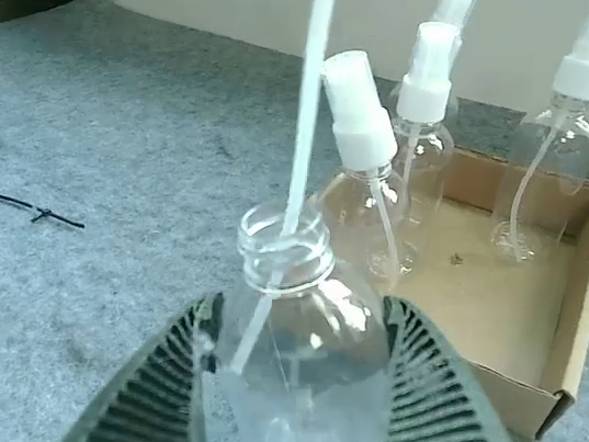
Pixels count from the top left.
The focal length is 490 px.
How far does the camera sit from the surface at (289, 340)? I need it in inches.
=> 4.3 inches
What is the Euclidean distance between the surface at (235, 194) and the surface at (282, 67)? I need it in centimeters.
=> 21.8 centimeters
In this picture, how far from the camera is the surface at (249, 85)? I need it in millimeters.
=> 490 millimeters
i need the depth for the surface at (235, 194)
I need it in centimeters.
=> 35.7 centimeters
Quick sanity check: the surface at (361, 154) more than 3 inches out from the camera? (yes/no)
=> yes
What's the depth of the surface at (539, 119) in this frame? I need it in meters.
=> 0.254 meters
